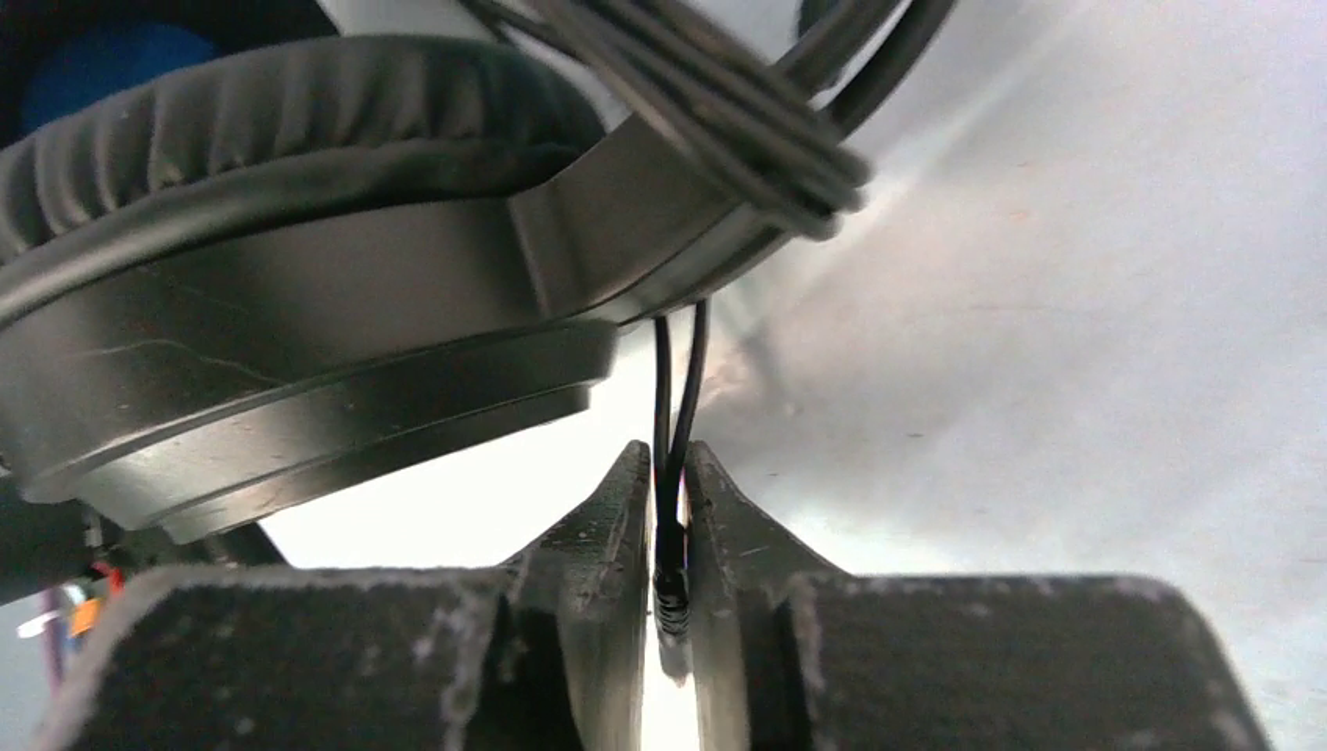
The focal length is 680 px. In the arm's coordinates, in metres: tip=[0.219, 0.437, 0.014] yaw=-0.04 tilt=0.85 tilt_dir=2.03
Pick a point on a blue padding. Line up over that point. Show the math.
Blue padding: pixel (108, 61)
Going straight down, the gripper lands at: (672, 453)
Gap right in the image ≈ -0.099 m
Gap up in the image ≈ 0.084 m
Image right, in the arm's axes = (cos(yaw), sin(yaw)) = (cos(-0.04), sin(-0.04)) = (0.999, -0.040)
Image up, in the arm's axes = (-sin(yaw), cos(yaw)) = (0.040, 0.999)
Move = gap right * image right + gap up * image up = -0.099 * (0.999, -0.040) + 0.084 * (0.040, 0.999) = (-0.096, 0.088) m
Goal = tip + move = (0.219, 0.437) + (-0.096, 0.088) = (0.123, 0.525) m
Distance to move = sqrt((-0.096)^2 + 0.088^2) = 0.130 m
Already lined up (within 0.02 m)? 0.130 >= 0.02, so no
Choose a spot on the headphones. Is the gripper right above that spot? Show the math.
Headphones: pixel (343, 238)
Going straight down, the gripper lands at: (672, 453)
Gap right in the image ≈ 0.001 m
Gap up in the image ≈ 0.045 m
Image right, in the arm's axes = (cos(yaw), sin(yaw)) = (cos(-0.04), sin(-0.04)) = (0.999, -0.040)
Image up, in the arm's axes = (-sin(yaw), cos(yaw)) = (0.040, 0.999)
Move = gap right * image right + gap up * image up = 0.001 * (0.999, -0.040) + 0.045 * (0.040, 0.999) = (0.003, 0.045) m
Goal = tip + move = (0.219, 0.437) + (0.003, 0.045) = (0.222, 0.482) m
Distance to move = sqrt(0.003^2 + 0.045^2) = 0.045 m
Lined up (within 0.02 m)? 0.045 >= 0.02, so no
